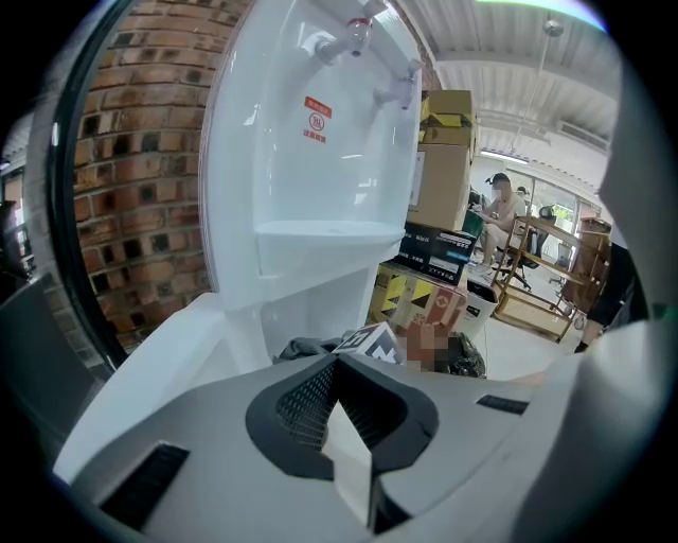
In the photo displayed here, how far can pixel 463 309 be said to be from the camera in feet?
1.27

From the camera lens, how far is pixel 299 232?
110mm

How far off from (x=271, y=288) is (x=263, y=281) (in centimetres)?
1.0

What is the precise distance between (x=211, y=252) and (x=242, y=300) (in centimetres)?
4.1

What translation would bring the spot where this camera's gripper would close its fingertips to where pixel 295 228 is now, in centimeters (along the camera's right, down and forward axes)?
(-4.3, -8.5, 1.0)

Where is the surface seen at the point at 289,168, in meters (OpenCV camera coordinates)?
(-0.045, -0.090, 0.125)

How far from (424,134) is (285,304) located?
59.5 centimetres

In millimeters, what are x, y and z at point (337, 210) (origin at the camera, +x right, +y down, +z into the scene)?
(-3, -71, 189)

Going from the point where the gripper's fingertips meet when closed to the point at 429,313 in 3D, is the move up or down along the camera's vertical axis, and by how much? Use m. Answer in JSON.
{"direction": "down", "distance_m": 0.086}

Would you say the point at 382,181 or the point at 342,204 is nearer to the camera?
the point at 342,204

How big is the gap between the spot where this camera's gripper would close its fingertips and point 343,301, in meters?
0.27

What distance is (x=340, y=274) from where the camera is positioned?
0.581 feet

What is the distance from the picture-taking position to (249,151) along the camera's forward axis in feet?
0.25

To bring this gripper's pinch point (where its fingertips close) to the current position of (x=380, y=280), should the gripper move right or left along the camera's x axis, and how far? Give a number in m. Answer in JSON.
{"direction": "right", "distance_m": 0.132}

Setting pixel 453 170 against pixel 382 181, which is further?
pixel 453 170

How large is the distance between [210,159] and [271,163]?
0.06 meters

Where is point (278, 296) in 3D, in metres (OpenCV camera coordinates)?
(-0.051, 0.023, 0.127)

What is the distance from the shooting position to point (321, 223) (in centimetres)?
15.8

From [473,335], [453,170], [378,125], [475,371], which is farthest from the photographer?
[473,335]

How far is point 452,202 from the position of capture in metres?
0.33

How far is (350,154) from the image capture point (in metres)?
0.17

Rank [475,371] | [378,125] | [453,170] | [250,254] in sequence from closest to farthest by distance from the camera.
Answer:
[250,254]
[378,125]
[453,170]
[475,371]

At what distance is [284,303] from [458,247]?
497 millimetres

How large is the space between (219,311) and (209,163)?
0.333 ft

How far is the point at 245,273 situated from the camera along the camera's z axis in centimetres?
10.3

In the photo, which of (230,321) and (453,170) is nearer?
(230,321)

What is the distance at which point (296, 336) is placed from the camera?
0.43 metres
